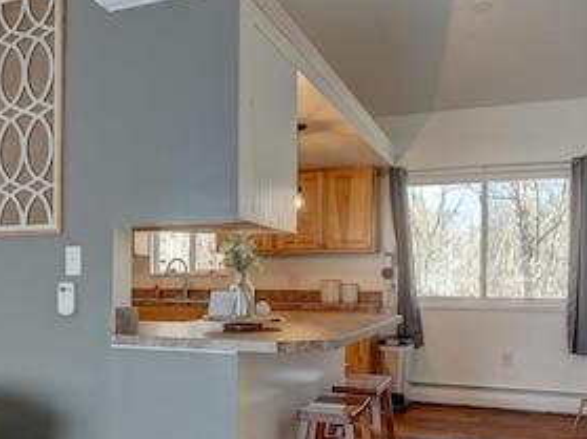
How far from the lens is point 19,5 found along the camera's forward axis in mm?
2695

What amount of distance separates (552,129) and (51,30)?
445 cm

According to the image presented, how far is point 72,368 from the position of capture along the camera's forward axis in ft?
8.09

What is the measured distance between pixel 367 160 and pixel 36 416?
3860 mm

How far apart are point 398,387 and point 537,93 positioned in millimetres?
2674

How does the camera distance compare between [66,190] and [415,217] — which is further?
[415,217]

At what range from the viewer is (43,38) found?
2632 millimetres

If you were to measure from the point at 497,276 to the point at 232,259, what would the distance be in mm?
3533

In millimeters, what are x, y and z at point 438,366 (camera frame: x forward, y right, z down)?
(5861, 1271, 1350)

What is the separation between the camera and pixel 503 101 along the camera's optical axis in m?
5.85

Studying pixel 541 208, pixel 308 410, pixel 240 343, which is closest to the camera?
pixel 240 343

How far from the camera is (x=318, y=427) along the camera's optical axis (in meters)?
3.09

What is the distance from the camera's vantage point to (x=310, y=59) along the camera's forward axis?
132 inches

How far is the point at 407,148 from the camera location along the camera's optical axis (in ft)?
20.0

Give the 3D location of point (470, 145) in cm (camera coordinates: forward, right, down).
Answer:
(596, 149, -61)

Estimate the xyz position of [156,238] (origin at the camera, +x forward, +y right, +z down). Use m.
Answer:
(6.21, -1.39, 0.20)

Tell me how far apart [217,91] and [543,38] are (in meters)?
3.43

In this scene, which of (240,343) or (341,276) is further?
(341,276)

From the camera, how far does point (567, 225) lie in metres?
5.79

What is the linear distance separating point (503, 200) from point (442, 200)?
50cm

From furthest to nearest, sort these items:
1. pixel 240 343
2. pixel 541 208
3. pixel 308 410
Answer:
pixel 541 208 > pixel 308 410 > pixel 240 343

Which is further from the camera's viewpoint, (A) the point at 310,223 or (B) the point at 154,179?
(A) the point at 310,223

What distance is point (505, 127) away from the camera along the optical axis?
5.89 m
